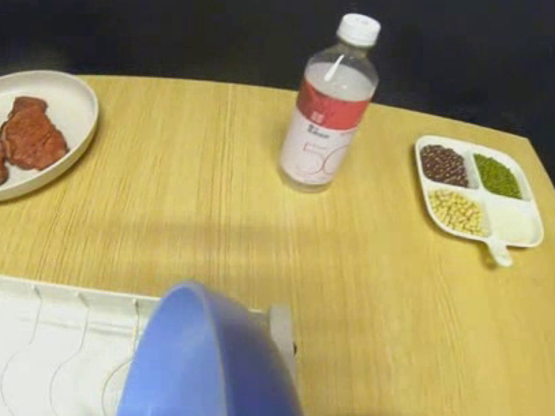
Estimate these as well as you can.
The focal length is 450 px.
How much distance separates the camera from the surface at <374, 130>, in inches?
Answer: 19.8 inches
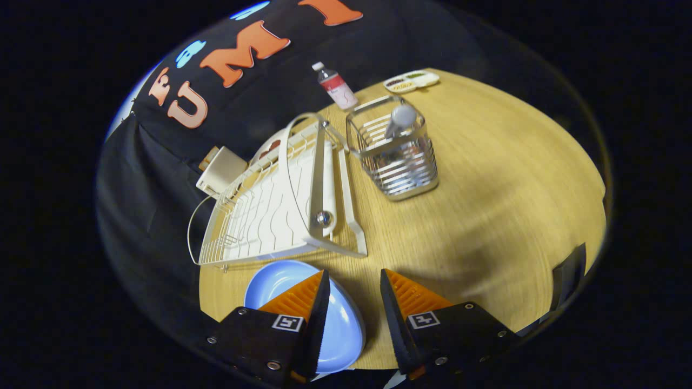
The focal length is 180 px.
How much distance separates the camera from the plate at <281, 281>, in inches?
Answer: 8.4 inches
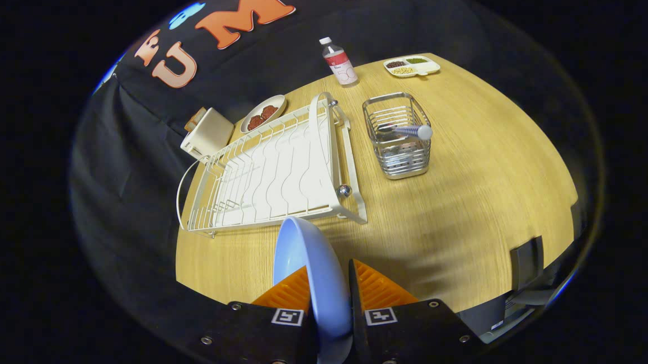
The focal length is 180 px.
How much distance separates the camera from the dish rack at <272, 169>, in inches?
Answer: 15.7 inches
